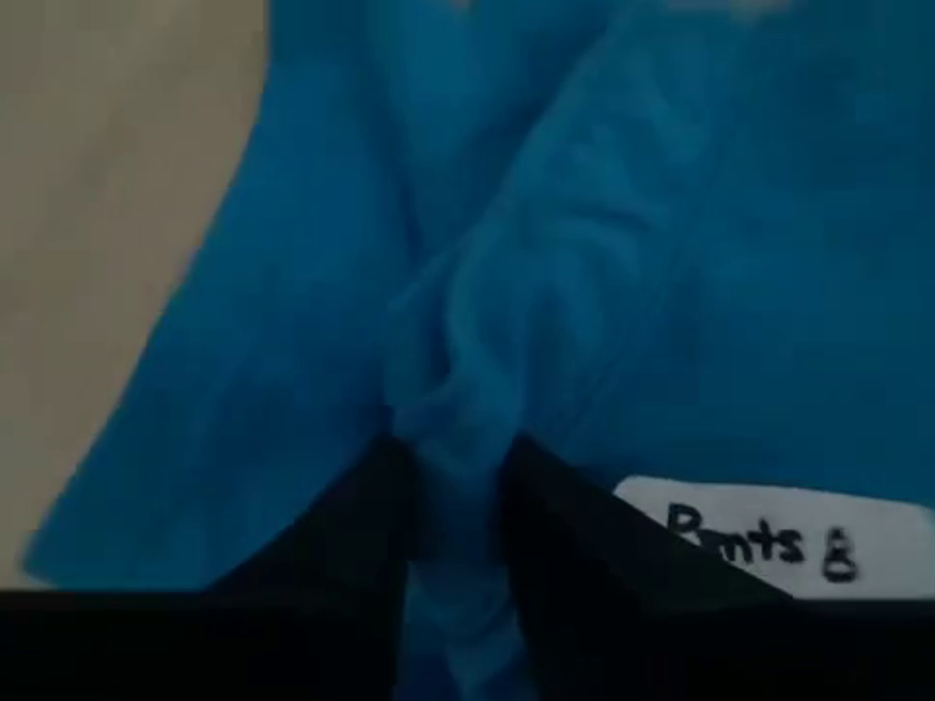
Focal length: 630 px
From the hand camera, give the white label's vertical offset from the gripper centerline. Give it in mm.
In the tool frame, the up-or-down offset from the tool line to the white label is 13 millimetres down.

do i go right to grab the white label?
yep

